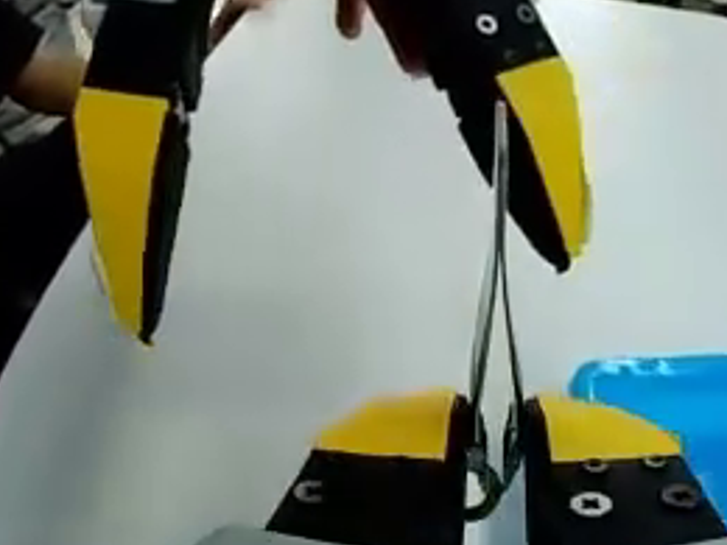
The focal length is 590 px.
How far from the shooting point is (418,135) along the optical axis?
0.36 metres

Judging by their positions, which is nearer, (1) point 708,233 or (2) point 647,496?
(2) point 647,496

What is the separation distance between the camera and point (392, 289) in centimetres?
27.8

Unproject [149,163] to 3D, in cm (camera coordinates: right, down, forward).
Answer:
(-4.3, -1.9, 11.2)

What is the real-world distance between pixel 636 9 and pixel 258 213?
0.45m

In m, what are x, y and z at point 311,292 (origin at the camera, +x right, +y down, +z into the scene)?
(-0.024, 0.010, 0.278)

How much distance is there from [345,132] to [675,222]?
0.21m

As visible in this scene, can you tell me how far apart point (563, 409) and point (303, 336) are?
16.9 cm

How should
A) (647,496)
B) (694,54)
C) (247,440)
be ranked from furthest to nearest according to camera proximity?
(694,54), (247,440), (647,496)

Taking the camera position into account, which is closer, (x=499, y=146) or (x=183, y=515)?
(x=499, y=146)

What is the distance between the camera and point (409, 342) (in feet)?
0.84

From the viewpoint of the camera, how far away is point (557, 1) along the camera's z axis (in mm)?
517

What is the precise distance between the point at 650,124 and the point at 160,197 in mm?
360

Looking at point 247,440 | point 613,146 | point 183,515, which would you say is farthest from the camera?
point 613,146

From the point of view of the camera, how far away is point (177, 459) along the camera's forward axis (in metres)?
0.22

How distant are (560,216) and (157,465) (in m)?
0.18

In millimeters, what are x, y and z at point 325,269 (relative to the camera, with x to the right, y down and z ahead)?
(-18, -1, 287)

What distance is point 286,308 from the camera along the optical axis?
271 millimetres

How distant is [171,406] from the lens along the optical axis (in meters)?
0.24

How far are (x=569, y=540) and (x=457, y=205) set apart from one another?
10.18 inches

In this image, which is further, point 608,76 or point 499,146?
point 608,76

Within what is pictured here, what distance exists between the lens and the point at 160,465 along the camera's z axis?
0.715ft

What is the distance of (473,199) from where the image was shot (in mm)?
320
